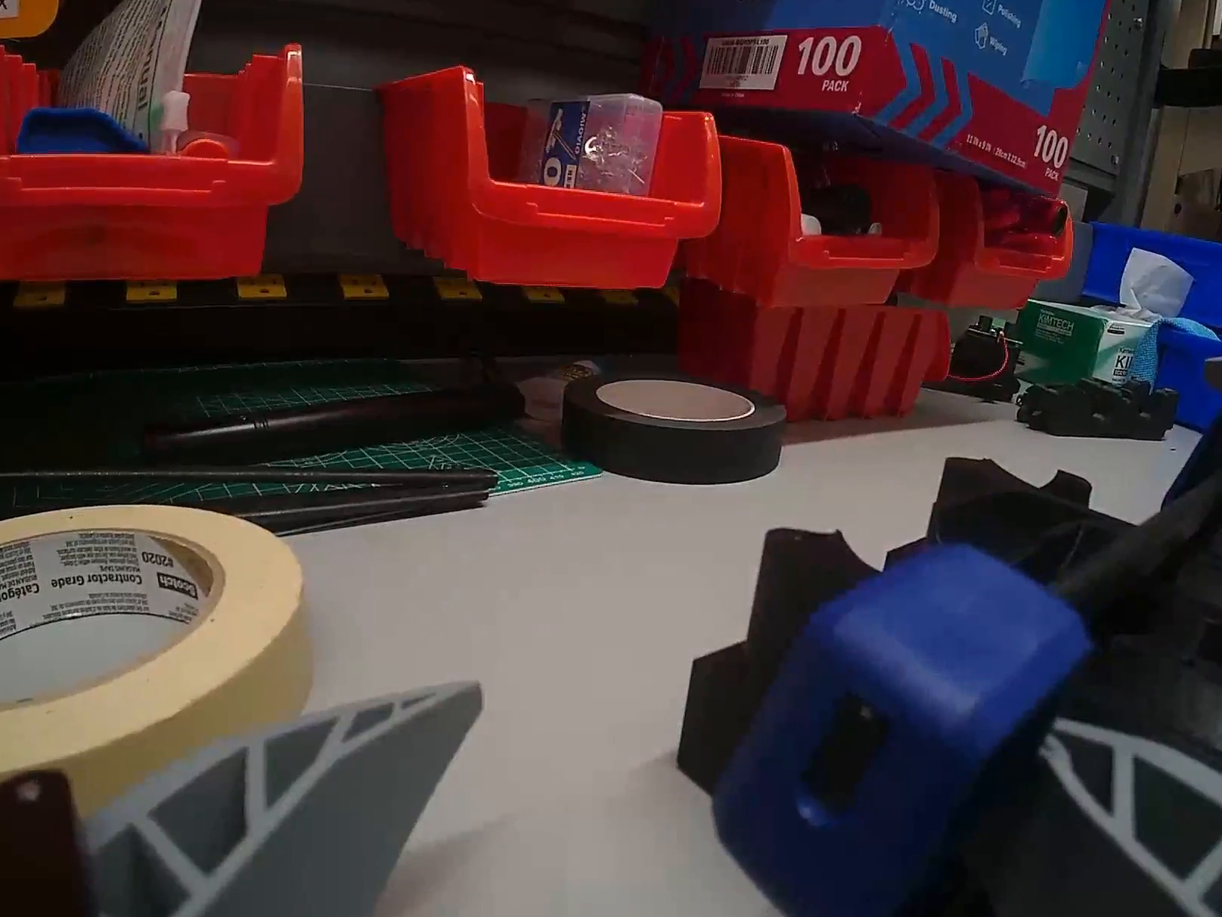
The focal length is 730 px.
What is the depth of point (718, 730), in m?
0.149
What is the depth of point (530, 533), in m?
0.260
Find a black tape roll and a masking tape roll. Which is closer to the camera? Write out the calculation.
Black tape roll: at (650, 426), depth: about 31.7 cm
Masking tape roll: at (92, 645), depth: about 16.5 cm
Depths: 16.5 < 31.7
Answer: masking tape roll
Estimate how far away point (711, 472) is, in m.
0.327
